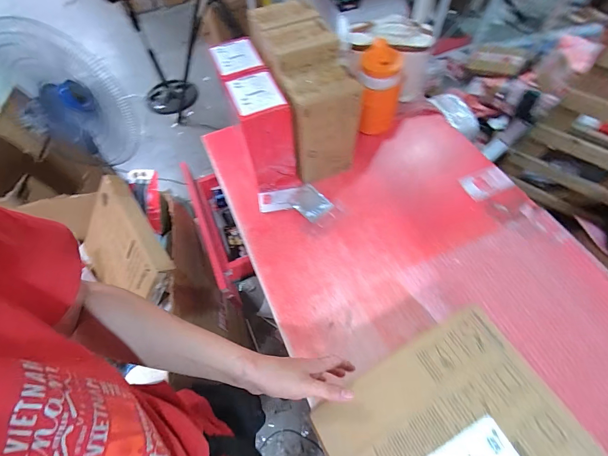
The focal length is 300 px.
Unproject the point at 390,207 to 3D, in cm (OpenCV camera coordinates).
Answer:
(21.9, -5.2, 75.5)

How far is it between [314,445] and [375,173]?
115.8 centimetres

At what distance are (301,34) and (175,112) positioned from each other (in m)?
2.087

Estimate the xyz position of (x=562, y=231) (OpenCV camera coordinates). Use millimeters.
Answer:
(611, 9, 709)

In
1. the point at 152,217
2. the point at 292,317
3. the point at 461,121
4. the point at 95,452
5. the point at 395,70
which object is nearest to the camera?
the point at 95,452

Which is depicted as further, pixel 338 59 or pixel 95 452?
pixel 338 59

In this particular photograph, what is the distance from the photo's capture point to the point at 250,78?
26.51 inches

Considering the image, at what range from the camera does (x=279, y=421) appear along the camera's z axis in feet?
4.226

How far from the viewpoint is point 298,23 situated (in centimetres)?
68.5

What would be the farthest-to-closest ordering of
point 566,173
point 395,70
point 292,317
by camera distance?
point 566,173, point 395,70, point 292,317

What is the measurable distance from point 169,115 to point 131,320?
2.431 metres

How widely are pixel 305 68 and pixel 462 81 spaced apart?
2196 millimetres

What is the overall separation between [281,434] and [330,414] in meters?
1.061

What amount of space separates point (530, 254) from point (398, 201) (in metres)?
0.314

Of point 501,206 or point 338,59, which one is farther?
point 501,206

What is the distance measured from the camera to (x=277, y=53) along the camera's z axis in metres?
0.654

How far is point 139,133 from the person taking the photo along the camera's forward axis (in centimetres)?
206.8

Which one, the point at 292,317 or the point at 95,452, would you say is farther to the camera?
the point at 292,317

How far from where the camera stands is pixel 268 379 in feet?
1.258

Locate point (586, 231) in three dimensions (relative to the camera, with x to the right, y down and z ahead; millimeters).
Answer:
(1247, 14, 1323)

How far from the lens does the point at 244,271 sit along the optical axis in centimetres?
83.0

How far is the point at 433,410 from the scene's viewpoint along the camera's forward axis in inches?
15.85

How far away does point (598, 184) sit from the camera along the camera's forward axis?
4.466 ft
